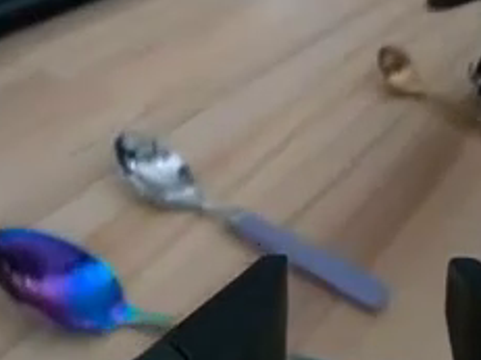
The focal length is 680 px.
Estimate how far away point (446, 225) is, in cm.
40.6
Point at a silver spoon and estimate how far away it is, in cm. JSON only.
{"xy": [155, 169], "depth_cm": 35.5}
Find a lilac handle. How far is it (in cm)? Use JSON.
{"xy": [271, 236], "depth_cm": 35.6}
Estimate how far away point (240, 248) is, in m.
0.354
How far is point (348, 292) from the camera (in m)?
0.344
